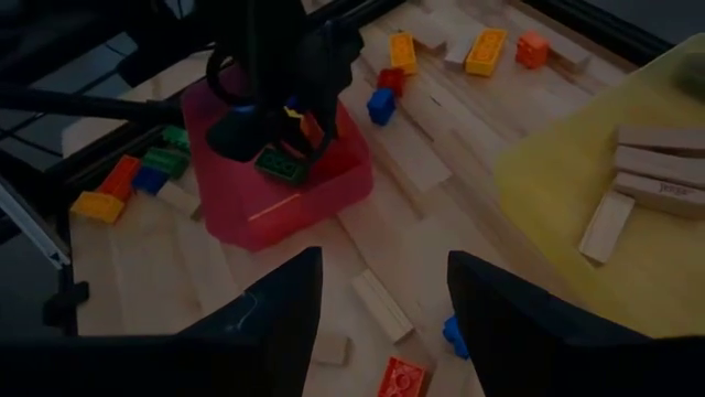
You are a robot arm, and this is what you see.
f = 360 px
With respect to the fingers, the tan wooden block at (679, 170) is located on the right.
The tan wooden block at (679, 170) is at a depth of 31.4 cm.
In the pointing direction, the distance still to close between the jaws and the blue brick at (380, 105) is 35.1 cm.
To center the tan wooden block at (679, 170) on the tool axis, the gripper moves 27.6 cm to the right and 3.0 cm down.
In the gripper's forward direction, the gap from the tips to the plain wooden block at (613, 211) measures 20.6 cm.
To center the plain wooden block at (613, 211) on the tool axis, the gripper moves 22.6 cm to the right and 6.8 cm down.
